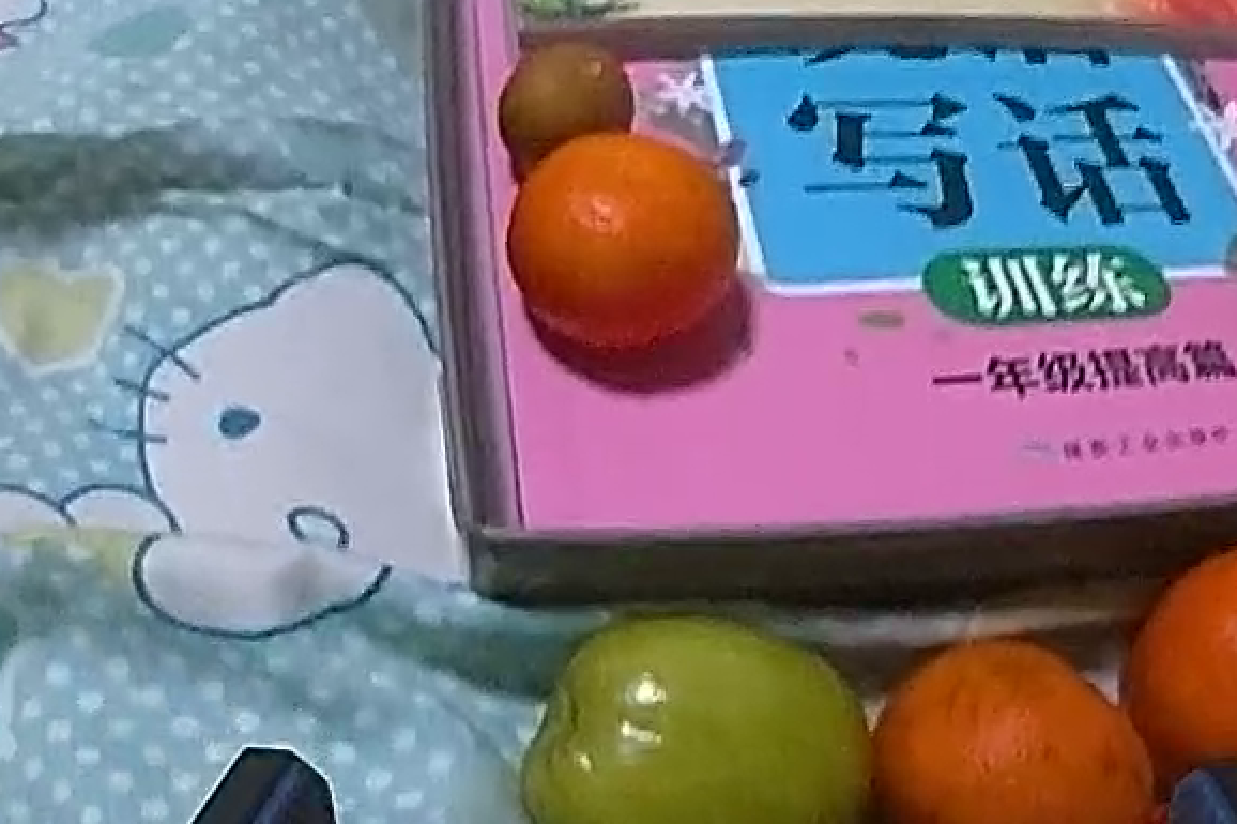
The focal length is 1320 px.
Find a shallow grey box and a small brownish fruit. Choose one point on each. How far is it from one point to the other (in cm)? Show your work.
Shallow grey box: at (1039, 555), depth ≈ 19.0 cm
Small brownish fruit: at (568, 99), depth ≈ 22.9 cm
Offset across the image ≈ 10.7 cm
Depth offset = 22.9 − 19.0 = 3.9 cm
Distance = √(offset across the image² + depth offset²) = √(10.7² + 3.9²) = 11.4 cm
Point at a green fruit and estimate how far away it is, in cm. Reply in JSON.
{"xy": [696, 758], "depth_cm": 15.8}
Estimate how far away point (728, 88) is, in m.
0.269
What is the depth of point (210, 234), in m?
0.223
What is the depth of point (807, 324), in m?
0.235
